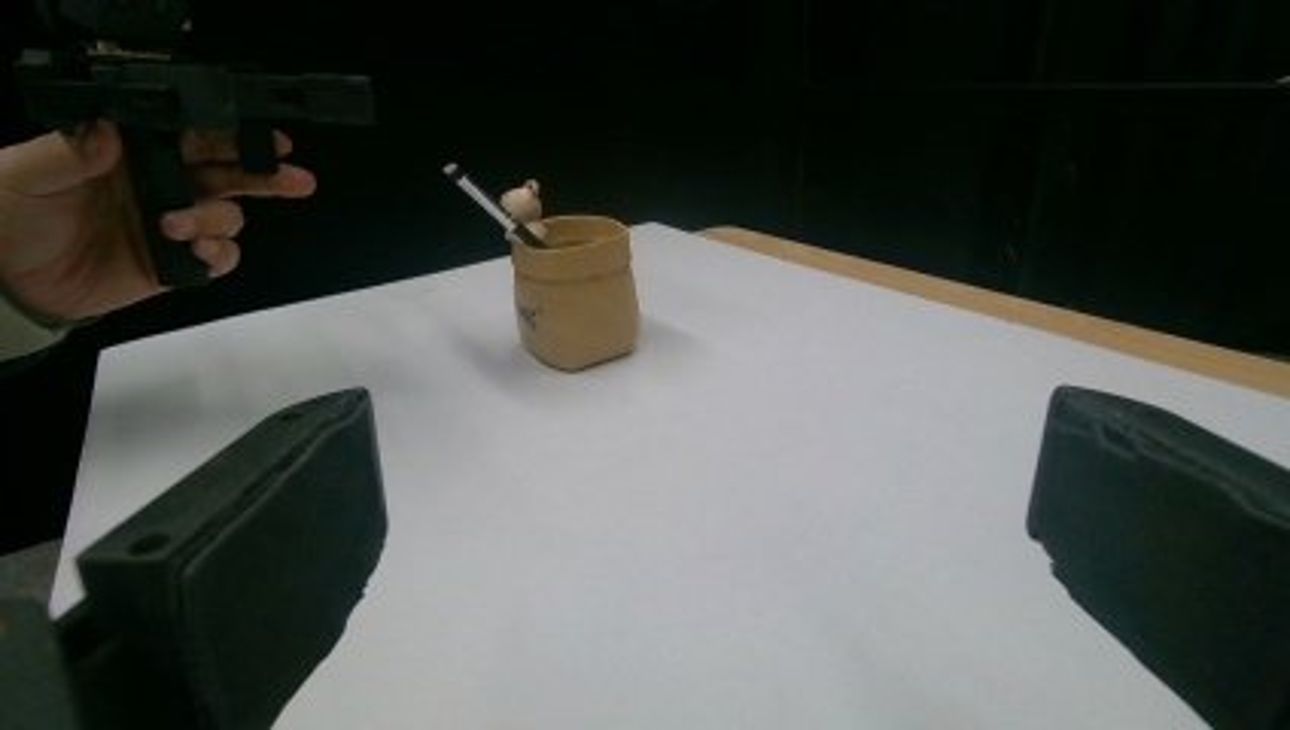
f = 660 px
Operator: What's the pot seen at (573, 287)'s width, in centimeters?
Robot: 7.1
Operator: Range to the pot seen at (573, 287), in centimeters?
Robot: 37.8
